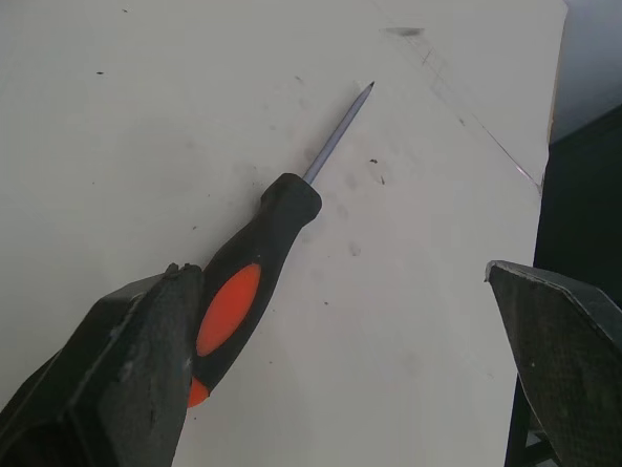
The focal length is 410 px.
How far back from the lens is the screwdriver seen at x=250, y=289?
Approx. 5.1 in.
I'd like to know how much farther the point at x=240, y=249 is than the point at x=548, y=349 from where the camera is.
Approx. 2.4 in.
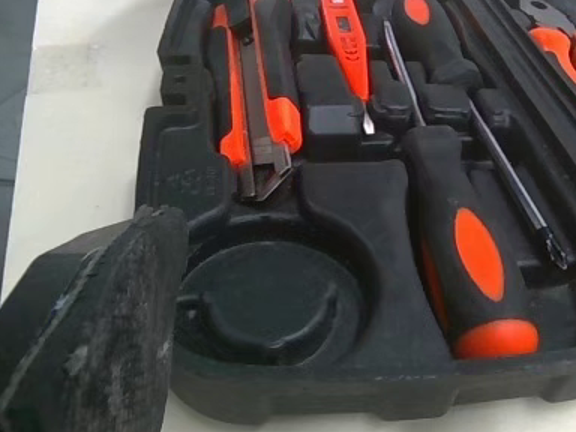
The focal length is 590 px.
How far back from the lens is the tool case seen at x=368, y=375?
Approx. 5.1 in.
